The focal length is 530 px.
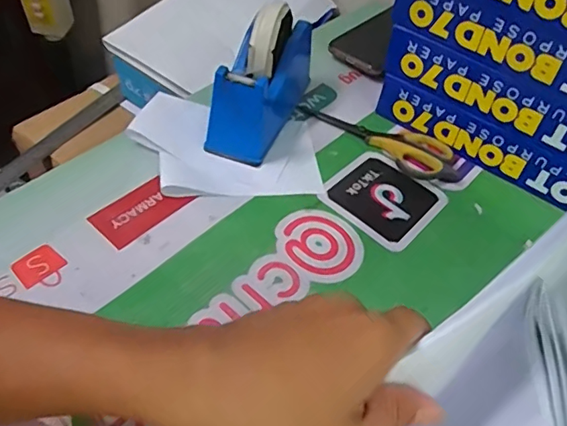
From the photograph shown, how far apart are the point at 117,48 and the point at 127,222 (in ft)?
1.238

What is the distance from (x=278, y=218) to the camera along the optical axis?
0.457 metres

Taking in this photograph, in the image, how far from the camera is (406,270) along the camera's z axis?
0.439 m

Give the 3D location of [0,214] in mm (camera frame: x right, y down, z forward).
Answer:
(-231, 1, 434)

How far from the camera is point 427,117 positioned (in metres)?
0.537

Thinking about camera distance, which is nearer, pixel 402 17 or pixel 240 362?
pixel 240 362

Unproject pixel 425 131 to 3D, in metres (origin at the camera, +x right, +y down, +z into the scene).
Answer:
(0.148, -0.085, 0.546)

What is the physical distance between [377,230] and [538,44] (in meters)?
0.201

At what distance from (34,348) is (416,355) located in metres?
0.182

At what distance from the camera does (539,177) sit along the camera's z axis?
0.493 m

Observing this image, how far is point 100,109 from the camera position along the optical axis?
0.757m

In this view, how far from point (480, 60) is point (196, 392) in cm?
38.9

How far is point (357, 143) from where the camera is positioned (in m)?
0.531

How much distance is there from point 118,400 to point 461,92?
0.408 meters

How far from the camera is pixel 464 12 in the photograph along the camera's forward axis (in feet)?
1.480

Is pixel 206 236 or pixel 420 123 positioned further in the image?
pixel 420 123

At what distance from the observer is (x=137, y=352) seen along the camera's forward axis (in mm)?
238

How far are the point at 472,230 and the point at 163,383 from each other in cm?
33.5

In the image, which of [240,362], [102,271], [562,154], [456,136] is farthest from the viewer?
[456,136]

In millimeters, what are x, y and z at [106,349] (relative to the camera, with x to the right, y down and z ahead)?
(-80, 61, 240)

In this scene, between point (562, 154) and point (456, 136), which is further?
point (456, 136)

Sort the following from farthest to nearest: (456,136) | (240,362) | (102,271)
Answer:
(456,136)
(102,271)
(240,362)

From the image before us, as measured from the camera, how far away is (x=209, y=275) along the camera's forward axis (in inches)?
16.12
